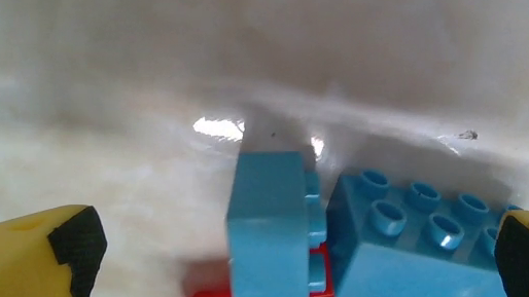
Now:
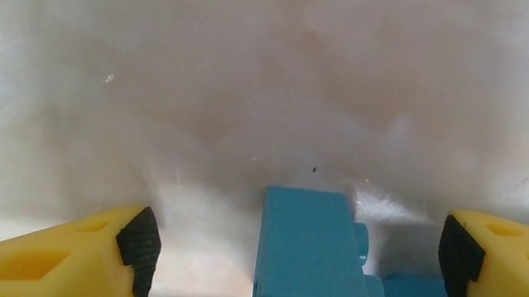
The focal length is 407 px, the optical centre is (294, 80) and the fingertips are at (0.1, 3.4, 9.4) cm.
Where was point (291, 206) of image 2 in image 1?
[256, 164]
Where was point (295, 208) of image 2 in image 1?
[259, 165]
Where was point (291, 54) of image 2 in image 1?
[240, 47]
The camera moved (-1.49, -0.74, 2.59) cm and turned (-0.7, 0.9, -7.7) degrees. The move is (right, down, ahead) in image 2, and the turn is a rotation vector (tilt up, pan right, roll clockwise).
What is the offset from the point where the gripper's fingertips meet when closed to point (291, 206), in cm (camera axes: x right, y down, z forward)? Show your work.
In image 1: (256, 164)
Lens distortion: small
With the camera's turn undone = (256, 164) rotated by (0.7, -0.9, 7.7) degrees = (239, 153)
Shift in y = 153 - 206 = -53 px
Pixels from centre = 153 - 80 = 73 px
Depth = (focal length × move down - pixels from centre × move ahead) / shift = (407 × (-0.74) - 73 × 2.59) / (-53) = (-301.18 - 189.07) / (-53) = -490.25 / (-53) = 9.2 cm
Right of the camera = (x - centre x) × depth / focal length = (291 - 294) × 9.2 / 407 = -0.1 cm
Down from the camera = (y - centre y) × depth / focal length = (206 - 80) × 9.2 / 407 = 2.8 cm
From the fingertips = (right, down, depth) - fingertips = (-0.1, 2.8, 9.2) - (0.1, 3.4, 9.4) = (-0.2, -0.6, -0.2) cm
Between the fingers? yes
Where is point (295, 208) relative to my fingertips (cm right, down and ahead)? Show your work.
In image 1: (259, 165)
Lens distortion: small
With the camera's turn undone = (259, 165) rotated by (0.7, -0.9, 7.7) degrees = (242, 154)
Shift in y = 154 - 208 = -54 px
Pixels from centre = 154 - 80 = 74 px
Depth = (focal length × move down - pixels from centre × move ahead) / shift = (407 × (-0.74) - 74 × 2.59) / (-54) = (-301.18 - 191.66) / (-54) = -492.84 / (-54) = 9.1 cm
Right of the camera = (x - centre x) × depth / focal length = (295 - 294) × 9.1 / 407 = 0.0 cm
Down from the camera = (y - centre y) × depth / focal length = (208 - 80) × 9.1 / 407 = 2.9 cm
From the fingertips = (right, down, depth) - fingertips = (0.0, 2.9, 9.1) - (0.1, 3.4, 9.4) = (-0.1, -0.5, -0.3) cm
Between the fingers? yes
